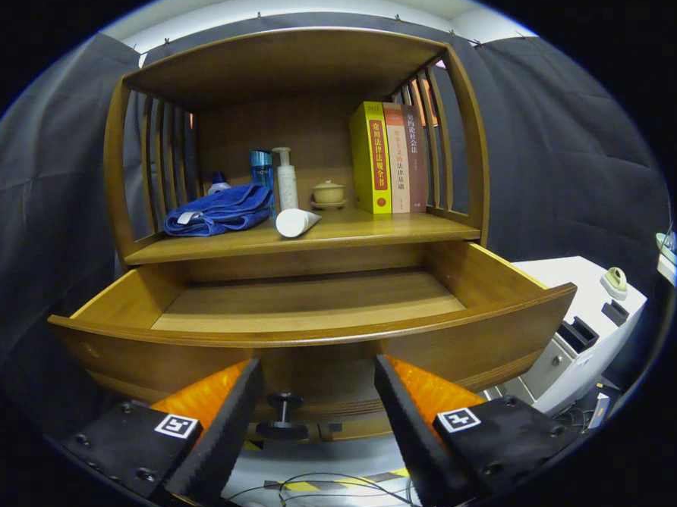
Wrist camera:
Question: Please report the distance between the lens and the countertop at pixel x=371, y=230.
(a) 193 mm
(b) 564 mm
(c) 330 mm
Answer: c

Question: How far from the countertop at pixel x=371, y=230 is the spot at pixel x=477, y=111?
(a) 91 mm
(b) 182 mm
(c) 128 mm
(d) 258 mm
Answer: d

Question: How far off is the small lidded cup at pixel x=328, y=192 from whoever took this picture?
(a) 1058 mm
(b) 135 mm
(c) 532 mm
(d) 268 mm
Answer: c

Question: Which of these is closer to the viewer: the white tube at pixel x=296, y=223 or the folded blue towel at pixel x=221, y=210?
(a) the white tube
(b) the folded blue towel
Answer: a

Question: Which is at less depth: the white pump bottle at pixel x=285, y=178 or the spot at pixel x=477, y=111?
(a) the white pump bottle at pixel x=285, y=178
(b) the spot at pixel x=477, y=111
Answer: b

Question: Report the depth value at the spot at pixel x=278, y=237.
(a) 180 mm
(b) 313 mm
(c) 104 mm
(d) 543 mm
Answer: b

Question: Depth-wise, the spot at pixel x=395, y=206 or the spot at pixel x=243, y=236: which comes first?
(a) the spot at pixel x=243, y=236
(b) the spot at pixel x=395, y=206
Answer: a

